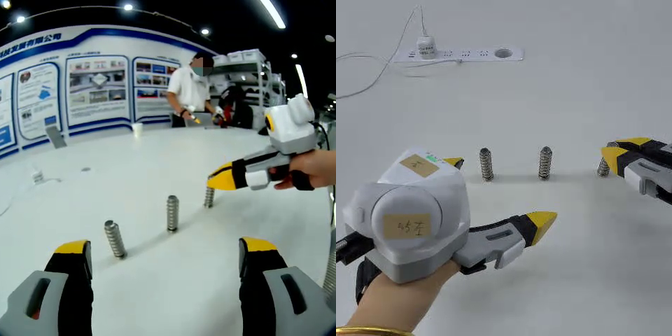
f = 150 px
Estimate the distance that separates the springs located at (115, 238) and the point at (212, 288). Measure in centimeters. Round it. Just the number.
12
In this photo, does the springs located at (115, 238) lie less than 10 centimeters from the point the shot was taken from? Reply YES or NO.
NO
Which is farther from the spot the photo was taken from, the point at (148, 260) or the point at (117, 177)?
point at (117, 177)
I want to know how far the point at (118, 220) is from the camera. Measure in centimeters. Round it. Just the number.
22
Check: the point at (155, 94) nearer than 140 centimeters to camera? Reply YES or NO.
NO
How much farther from the viewer is the point at (56, 136) than the point at (193, 245) (centimeters)? Round it. Just the number.
88
Tell me the distance from the viewpoint to the point at (212, 288). Measure in centimeters. Round it. Just the number.
11
